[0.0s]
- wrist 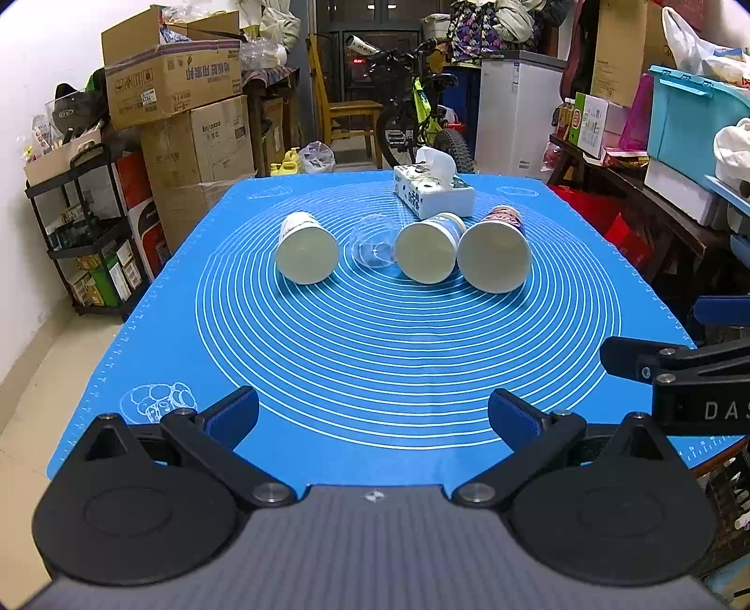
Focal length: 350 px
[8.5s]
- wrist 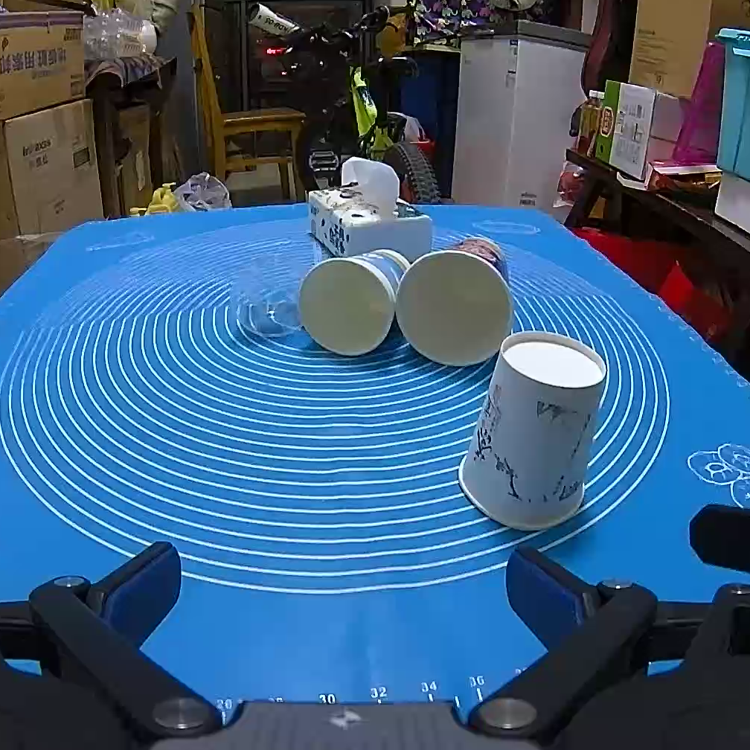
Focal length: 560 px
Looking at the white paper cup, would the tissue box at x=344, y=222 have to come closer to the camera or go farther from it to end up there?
closer
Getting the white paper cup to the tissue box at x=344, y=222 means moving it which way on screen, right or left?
left
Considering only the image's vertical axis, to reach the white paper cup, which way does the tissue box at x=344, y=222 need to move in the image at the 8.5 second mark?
down
